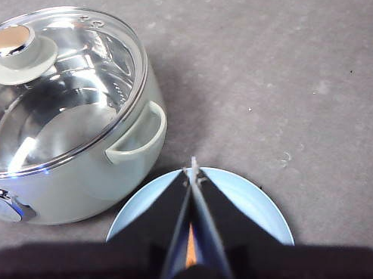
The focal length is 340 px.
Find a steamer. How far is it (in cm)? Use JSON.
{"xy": [89, 181], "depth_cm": 33.4}
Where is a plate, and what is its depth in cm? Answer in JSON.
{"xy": [254, 207], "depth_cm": 39.1}
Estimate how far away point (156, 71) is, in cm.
55.0
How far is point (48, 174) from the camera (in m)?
0.30
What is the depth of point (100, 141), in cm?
30.8
